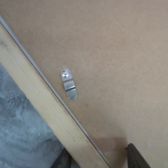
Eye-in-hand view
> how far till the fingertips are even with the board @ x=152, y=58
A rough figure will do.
2 inches
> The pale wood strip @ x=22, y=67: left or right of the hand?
left
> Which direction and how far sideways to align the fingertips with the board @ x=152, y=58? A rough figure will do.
2 inches to the right
